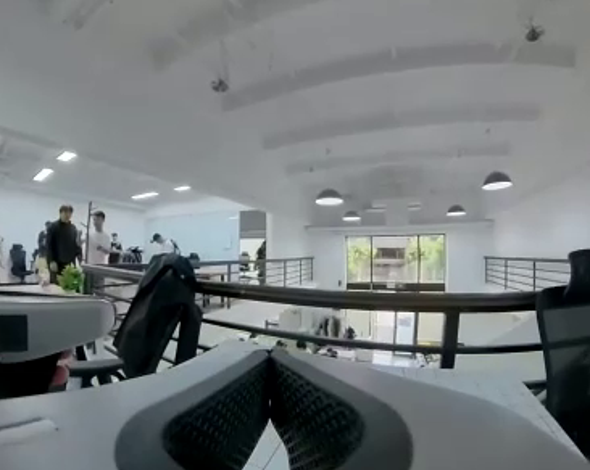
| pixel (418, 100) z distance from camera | 10.8 ft. |
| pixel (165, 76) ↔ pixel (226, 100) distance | 3.2 ft. |
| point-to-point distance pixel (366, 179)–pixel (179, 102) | 14.4 ft. |
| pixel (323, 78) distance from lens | 9.6 ft. |
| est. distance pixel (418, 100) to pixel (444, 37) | 3.8 ft. |
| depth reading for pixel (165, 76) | 8.5 ft. |
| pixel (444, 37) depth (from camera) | 7.1 ft. |
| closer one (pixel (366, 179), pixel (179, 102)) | Pixel (179, 102). |
